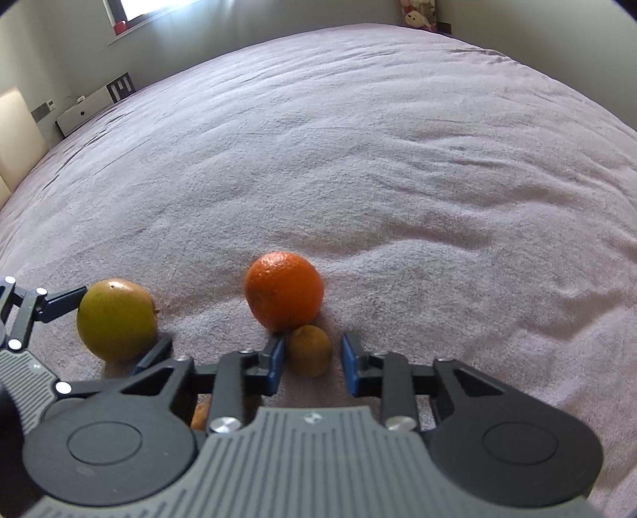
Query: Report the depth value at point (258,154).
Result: 31.8 cm
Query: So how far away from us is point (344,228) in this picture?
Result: 21.5 cm
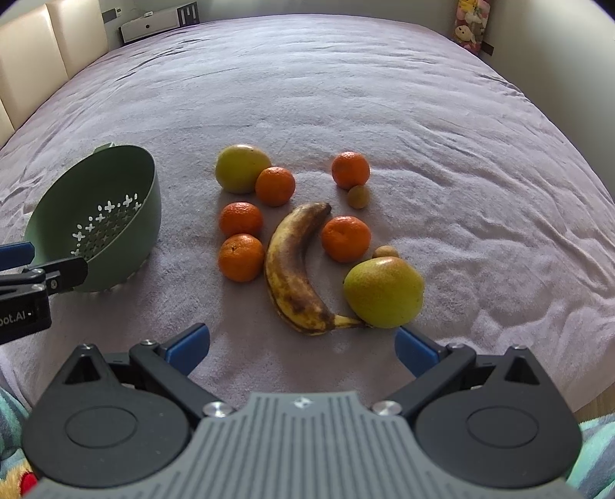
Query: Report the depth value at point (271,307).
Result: 26.3 cm
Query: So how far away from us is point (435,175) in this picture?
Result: 35.6 cm
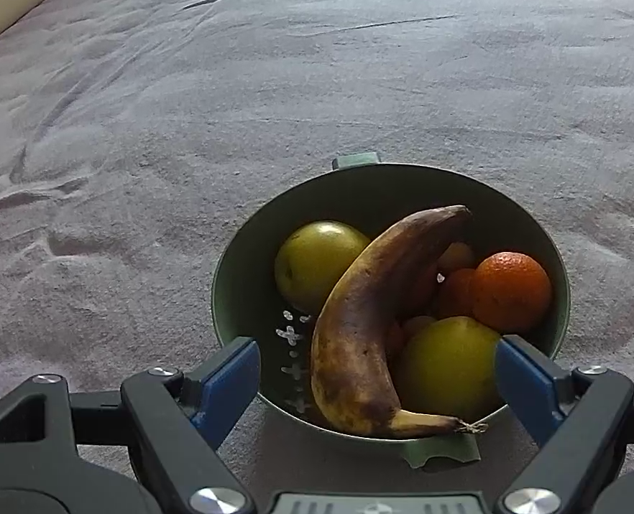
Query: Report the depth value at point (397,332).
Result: 29.4 cm
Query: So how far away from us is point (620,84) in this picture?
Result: 51.3 cm
